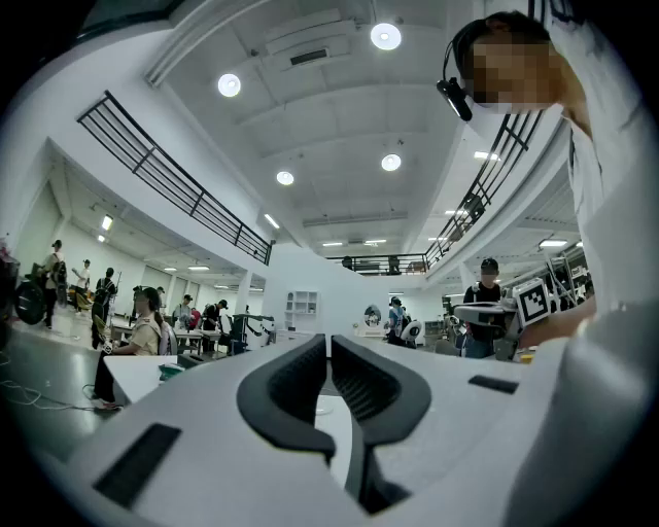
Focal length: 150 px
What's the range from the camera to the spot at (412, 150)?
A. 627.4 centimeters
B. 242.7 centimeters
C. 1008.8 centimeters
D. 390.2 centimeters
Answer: D
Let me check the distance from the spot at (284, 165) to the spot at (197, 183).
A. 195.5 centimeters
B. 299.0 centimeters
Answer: B
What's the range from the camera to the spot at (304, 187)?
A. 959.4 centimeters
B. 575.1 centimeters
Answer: B
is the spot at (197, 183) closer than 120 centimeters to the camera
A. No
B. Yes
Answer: A
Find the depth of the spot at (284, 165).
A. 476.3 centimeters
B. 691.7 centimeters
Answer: A
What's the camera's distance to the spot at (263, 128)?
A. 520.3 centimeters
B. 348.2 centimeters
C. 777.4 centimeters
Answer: B
